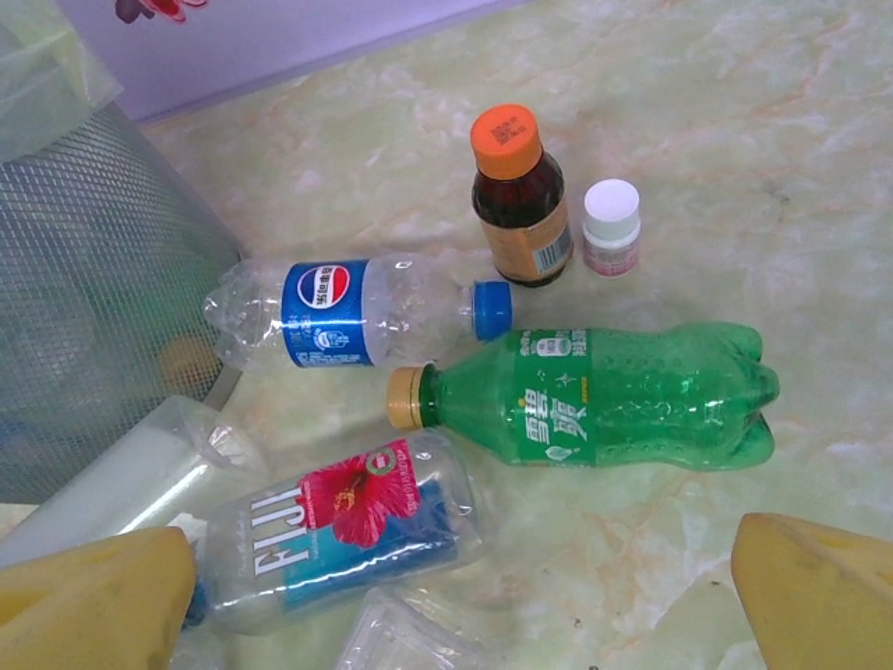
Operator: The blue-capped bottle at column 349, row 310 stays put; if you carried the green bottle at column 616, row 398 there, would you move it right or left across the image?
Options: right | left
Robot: left
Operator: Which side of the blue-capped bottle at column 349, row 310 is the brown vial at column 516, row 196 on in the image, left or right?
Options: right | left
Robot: right
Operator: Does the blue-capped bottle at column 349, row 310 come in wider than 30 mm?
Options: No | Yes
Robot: Yes
